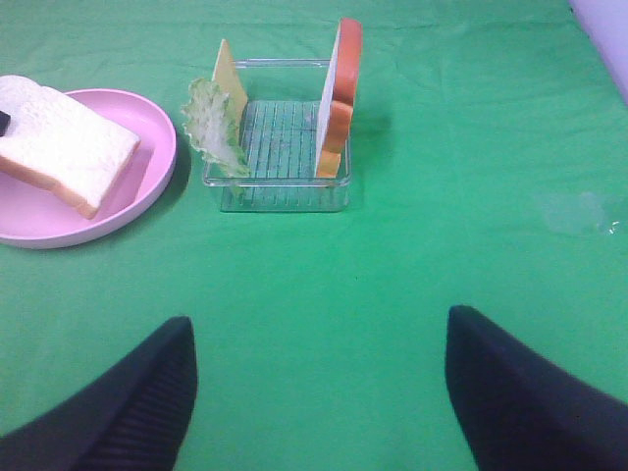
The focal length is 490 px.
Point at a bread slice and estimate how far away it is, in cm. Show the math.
Location: (60, 147)
Edges: (29, 182), (75, 100)
Apparent span = √((75 - 29)² + (182 - 100)²) = 94 px
Actual span ≈ 9.5 cm
Depth = focal length · actual span / apparent span = 490 · 9.5 / 94 = 49.5 cm
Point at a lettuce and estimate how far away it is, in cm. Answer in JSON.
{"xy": [210, 128], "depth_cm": 44.0}
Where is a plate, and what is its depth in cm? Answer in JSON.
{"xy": [35, 221], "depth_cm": 44.9}
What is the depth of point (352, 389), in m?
0.35
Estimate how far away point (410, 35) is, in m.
0.67
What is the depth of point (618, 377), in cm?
35.6
